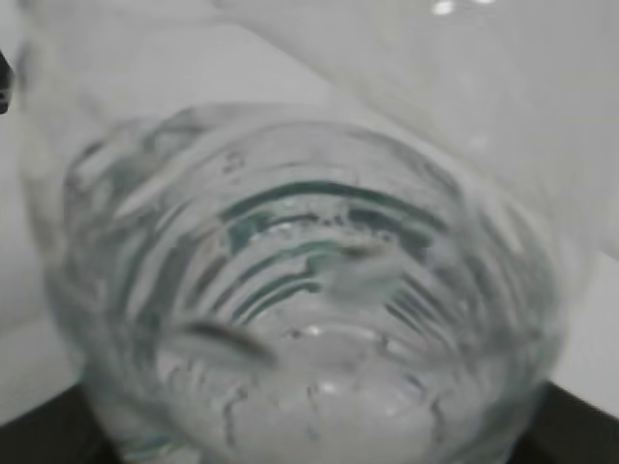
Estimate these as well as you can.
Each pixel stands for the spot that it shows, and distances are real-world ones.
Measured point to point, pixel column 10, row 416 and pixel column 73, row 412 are 19.1 cm apart.
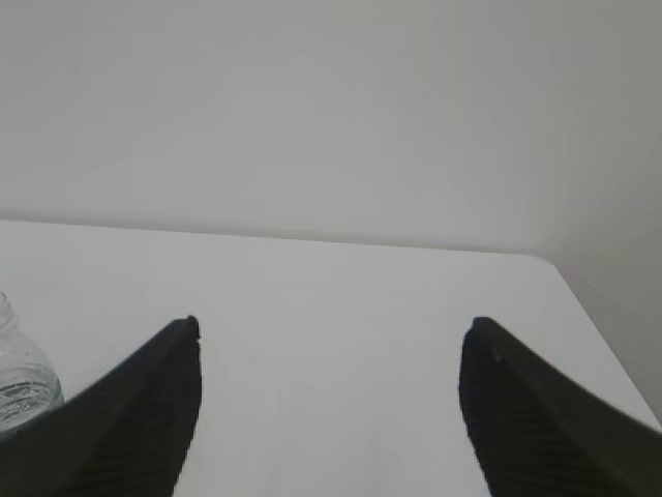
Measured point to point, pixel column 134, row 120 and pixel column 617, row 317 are 75.1 cm apart.
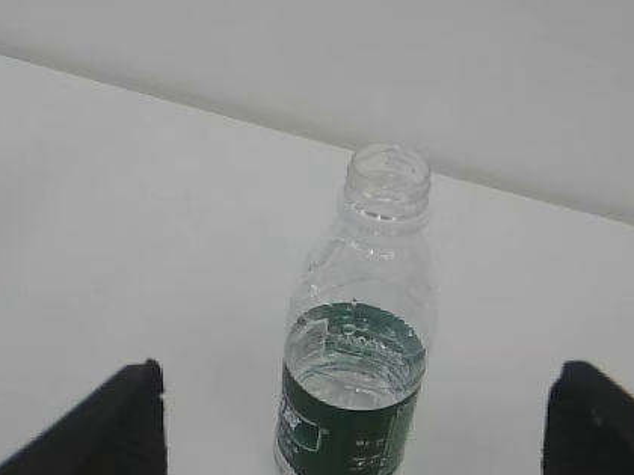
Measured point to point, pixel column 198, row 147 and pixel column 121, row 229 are 11.1 cm apart.
